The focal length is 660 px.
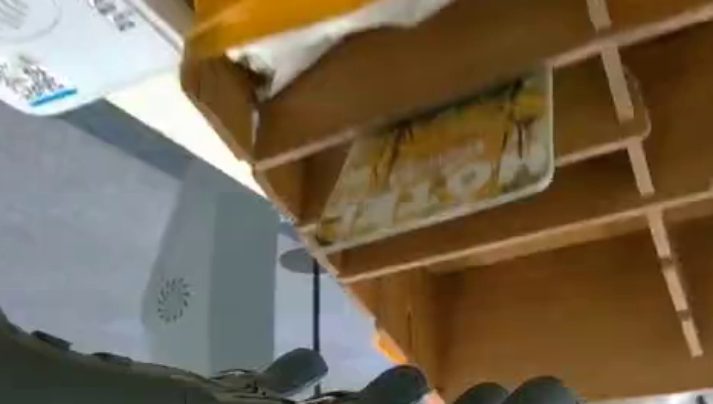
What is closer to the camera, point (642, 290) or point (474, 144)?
point (474, 144)

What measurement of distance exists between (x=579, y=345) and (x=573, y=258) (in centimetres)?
3.4

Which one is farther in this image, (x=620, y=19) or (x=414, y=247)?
(x=414, y=247)

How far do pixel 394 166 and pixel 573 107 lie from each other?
0.168 feet

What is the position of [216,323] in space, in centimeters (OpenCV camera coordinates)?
(-26.5, 23.3, 125.2)

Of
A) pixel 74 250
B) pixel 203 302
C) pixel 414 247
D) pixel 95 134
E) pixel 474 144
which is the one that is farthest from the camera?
pixel 74 250

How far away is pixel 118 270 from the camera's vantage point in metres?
2.574

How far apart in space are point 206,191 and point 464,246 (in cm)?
121.0

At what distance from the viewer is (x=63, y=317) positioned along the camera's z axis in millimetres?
3097

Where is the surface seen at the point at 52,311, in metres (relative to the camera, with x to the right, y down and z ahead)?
(-1.371, 0.500, 2.999)

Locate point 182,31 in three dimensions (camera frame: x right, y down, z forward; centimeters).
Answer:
(-5.5, -5.4, 21.7)

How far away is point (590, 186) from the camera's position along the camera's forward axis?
18.4 centimetres

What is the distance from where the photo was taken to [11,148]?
1.738m

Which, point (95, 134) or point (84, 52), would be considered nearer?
point (84, 52)

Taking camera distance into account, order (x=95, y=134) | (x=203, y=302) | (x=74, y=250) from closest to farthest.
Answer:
1. (x=203, y=302)
2. (x=95, y=134)
3. (x=74, y=250)

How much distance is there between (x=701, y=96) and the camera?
17.7 cm

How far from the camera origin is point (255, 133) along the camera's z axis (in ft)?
0.626

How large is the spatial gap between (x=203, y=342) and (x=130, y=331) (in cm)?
231.8

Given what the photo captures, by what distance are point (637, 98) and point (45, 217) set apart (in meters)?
2.227

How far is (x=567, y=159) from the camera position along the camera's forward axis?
0.544ft

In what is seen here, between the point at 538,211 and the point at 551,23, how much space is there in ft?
0.190

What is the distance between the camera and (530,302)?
0.255m

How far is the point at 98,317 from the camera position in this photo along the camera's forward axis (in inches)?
122.72
